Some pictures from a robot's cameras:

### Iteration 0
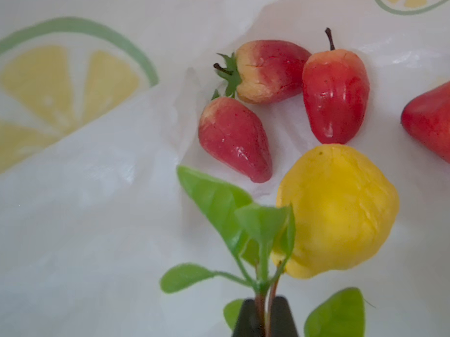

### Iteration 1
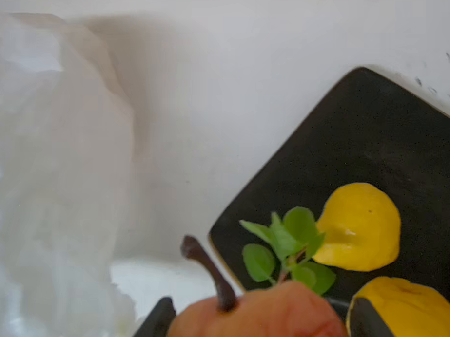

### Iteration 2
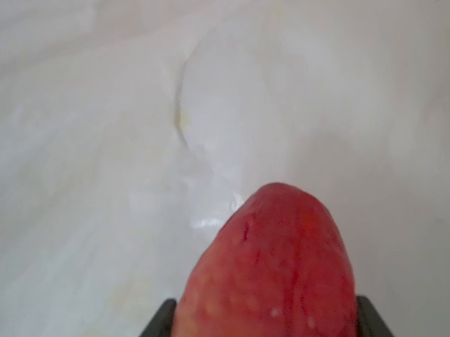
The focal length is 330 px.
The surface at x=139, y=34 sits 7.3 in from the camera.
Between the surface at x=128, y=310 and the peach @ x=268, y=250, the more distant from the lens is the surface at x=128, y=310.
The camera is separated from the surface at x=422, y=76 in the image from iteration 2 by 5.4 in.
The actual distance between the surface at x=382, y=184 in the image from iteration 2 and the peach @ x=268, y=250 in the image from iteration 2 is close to 3.2 in.
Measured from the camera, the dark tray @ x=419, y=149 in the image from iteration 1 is 9.7 in away.
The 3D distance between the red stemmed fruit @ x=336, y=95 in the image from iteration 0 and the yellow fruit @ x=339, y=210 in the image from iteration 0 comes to 5.0 in.
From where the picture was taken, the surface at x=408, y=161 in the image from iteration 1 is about 9.7 in away.
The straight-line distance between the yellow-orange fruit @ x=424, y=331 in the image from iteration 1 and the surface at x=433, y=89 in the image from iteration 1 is 7.7 in.
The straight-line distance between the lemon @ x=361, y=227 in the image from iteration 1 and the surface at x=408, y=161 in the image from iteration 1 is 3.2 in.
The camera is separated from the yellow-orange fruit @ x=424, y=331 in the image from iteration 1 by 6.7 in.
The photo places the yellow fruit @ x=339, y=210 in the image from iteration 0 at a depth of 4.8 in.
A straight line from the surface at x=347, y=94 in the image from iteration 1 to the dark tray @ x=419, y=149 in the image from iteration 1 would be 2.9 in long.
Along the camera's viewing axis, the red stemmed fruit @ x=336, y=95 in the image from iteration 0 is 8.9 in out.
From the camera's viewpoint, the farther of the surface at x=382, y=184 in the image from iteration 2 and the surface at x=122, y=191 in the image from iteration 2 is the surface at x=122, y=191 in the image from iteration 2.
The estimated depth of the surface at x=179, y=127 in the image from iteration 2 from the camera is 6.7 in.
